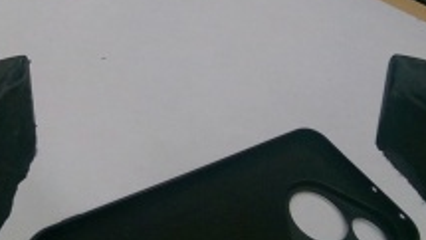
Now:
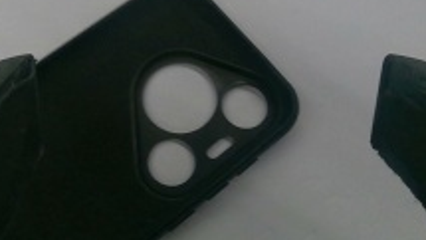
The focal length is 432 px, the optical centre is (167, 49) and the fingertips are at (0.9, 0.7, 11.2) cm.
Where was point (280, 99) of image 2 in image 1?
[400, 232]
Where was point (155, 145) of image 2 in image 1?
out of view
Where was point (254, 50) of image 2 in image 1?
[377, 191]
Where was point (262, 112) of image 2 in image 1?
out of view
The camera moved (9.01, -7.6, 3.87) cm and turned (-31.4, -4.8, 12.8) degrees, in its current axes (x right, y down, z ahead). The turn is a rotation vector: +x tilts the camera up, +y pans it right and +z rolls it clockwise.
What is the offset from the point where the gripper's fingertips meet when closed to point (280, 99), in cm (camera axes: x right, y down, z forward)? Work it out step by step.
In image 1: (400, 232)
Lens distortion: small
Corrected for the turn = (400, 232) rotated by (31.4, 4.8, -12.8) degrees = (447, -71)
Shift in y = -71 − 99 = -170 px
Pixels from centre = -71 − 49 = -120 px
Depth = (focal length × move down − pixels from centre × move ahead) / shift = (432 × (-7.6) − (-120) × 3.87) / (-170) = (-3283.2 − (-464.4)) / (-170) = -2818.8 / (-170) = 16.6 cm
Right of the camera = (x − centre x) × depth / focal length = (280 − 167) × 16.6 / 432 = 4.3 cm
Down from the camera = (y − centre y) × depth / focal length = (99 − 49) × 16.6 / 432 = 1.9 cm
Offset = (right, down, depth) − fingertips = (4.3, 1.9, 16.6) − (0.9, 0.7, 11.2) = (3.4, 1.2, 5.4) cm
Would the fingertips close on that exact spot? no
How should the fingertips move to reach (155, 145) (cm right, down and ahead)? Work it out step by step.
In image 1: out of view, so can't triangulate
Depth by eye ≈ 16.4 cm
Right of the camera = (x − centre x) × depth / focal length = (155 − 167) × 16.4 / 432 = -0.5 cm
Down from the camera = (y − centre y) × depth / focal length = (145 − 49) × 16.4 / 432 = 3.6 cm
Offset = (right, down, depth) − fingertips = (-0.5, 3.6, 16.4) − (0.9, 0.7, 11.2) = (-1.4, 2.9, 5.2) cm
Would the fingertips close on that exact spot? no
